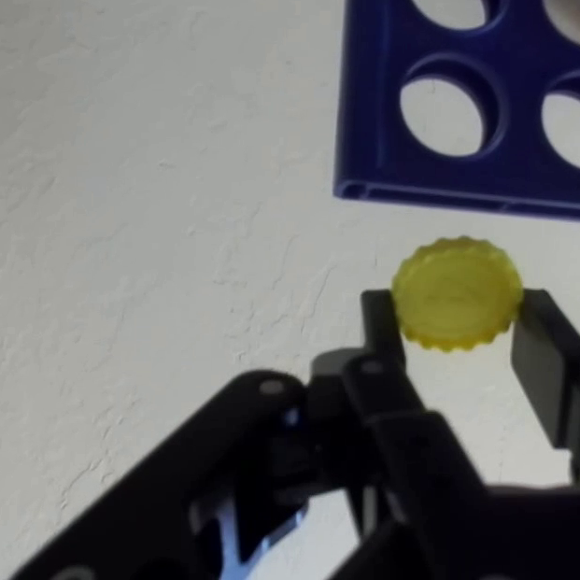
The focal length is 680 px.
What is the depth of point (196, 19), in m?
0.31
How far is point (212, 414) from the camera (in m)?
0.11
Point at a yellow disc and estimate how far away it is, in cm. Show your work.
Pixel: (457, 282)
Edge pixels: (393, 299), (522, 288)
Apparent size = √((522 - 393)² + (299 - 288)²) = 129 px
Real size ≈ 3.0 cm
Distance = focal length · real size / apparent size = 680 · 3.0 / 129 = 15.8 cm
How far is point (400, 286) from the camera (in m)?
0.16
